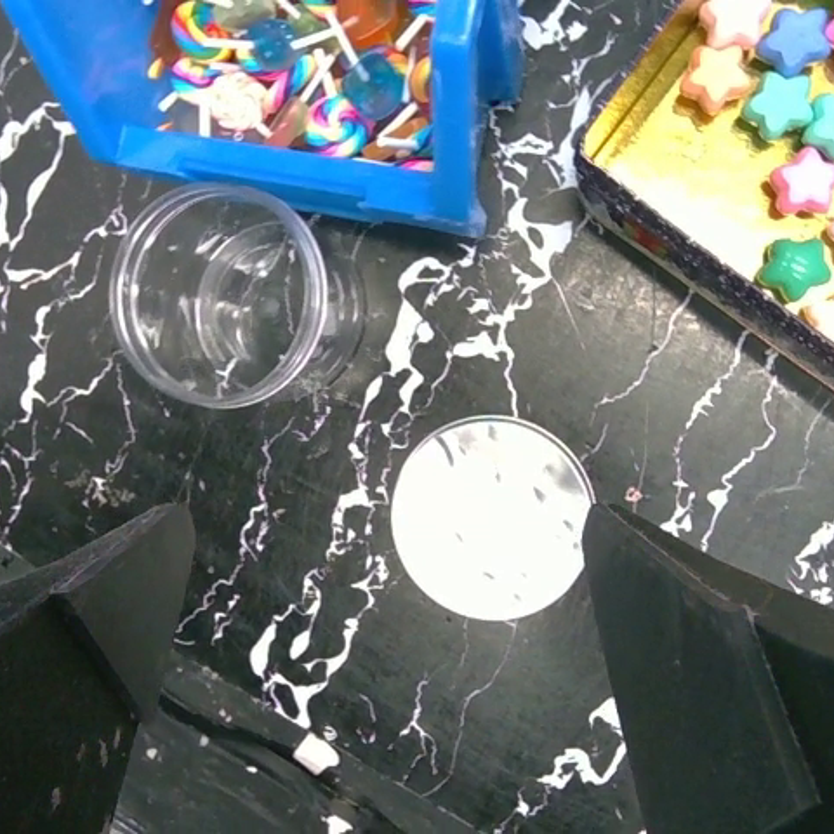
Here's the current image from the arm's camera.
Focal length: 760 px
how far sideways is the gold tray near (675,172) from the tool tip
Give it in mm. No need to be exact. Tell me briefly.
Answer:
Maybe 111 millimetres to the right.
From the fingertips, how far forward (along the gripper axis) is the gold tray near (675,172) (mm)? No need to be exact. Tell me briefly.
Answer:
Approx. 176 millimetres.
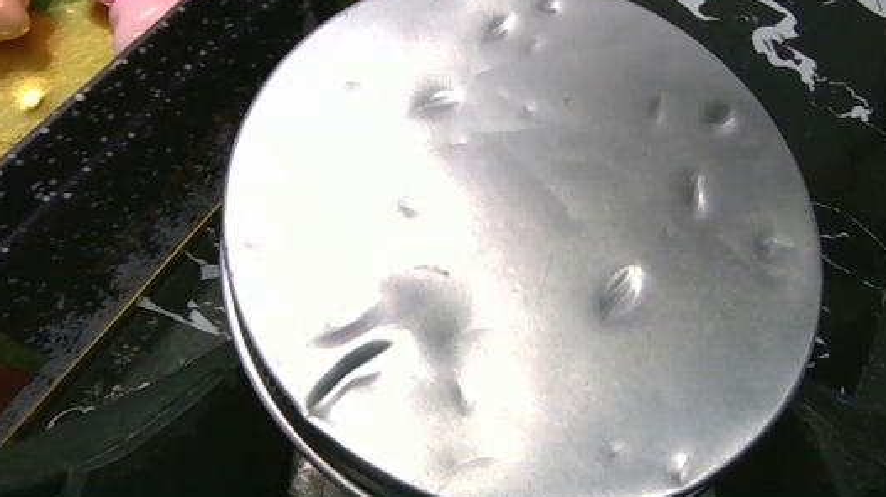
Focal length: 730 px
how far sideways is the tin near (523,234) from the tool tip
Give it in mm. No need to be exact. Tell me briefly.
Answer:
Maybe 4 millimetres to the right.
